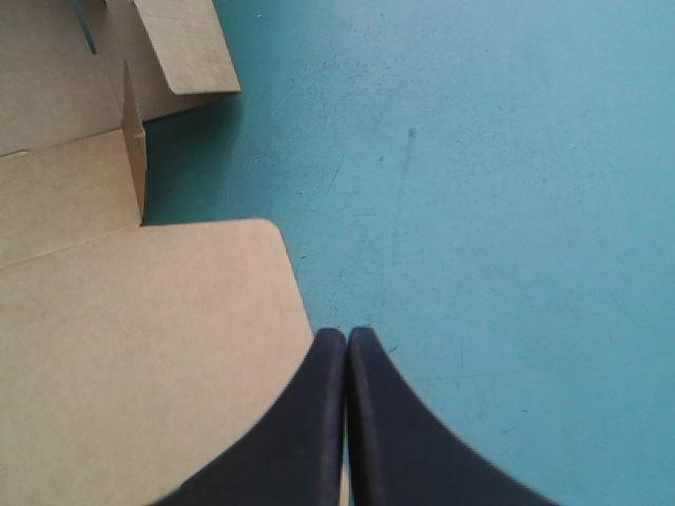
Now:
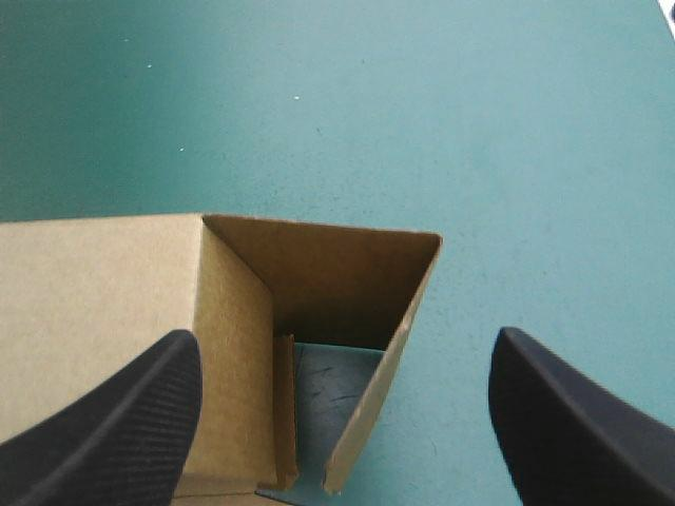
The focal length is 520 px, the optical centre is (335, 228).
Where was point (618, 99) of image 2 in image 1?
out of view
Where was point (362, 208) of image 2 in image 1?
[411, 77]
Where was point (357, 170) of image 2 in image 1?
[411, 48]
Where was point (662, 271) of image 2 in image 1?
out of view
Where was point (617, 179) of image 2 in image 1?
[661, 86]
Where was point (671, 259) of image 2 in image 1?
out of view
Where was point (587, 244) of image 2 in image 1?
[624, 131]
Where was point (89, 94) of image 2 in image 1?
out of view
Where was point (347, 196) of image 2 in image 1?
[399, 67]
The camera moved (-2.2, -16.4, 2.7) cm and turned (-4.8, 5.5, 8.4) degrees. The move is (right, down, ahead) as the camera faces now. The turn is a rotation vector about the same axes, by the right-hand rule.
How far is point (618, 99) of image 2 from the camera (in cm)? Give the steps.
Same point in image 1: out of view, so can't triangulate
Depth by eye ≈ 49.4 cm
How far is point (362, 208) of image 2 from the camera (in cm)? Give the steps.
Same point in image 1: (411, 77)
Lens distortion: small
With the camera's turn undone = (411, 77) rotated by (4.8, -5.5, -8.4) degrees = (336, 24)
Disparity in y = 24 - 208 = -184 px
Pixels from centre = 24 - 228 = -204 px
Depth = (focal length · move down - pixels from centre · move ahead) / disparity = (520 · (-16.4) - (-204) · 2.7) / (-184) = (-8528 - (-550.8)) / (-184) = -7977.2 / (-184) = 43.4 cm
